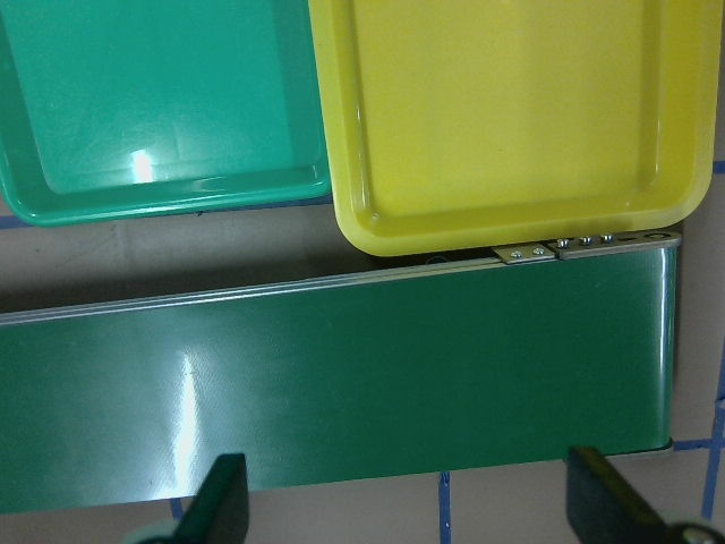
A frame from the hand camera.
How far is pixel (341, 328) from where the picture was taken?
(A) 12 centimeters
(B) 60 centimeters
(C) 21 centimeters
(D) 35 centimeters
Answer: (D) 35 centimeters
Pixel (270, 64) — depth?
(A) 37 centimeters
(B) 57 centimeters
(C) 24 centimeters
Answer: (A) 37 centimeters
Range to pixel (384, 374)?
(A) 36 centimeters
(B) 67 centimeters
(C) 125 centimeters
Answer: (A) 36 centimeters
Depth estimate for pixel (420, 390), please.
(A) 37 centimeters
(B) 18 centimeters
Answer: (A) 37 centimeters
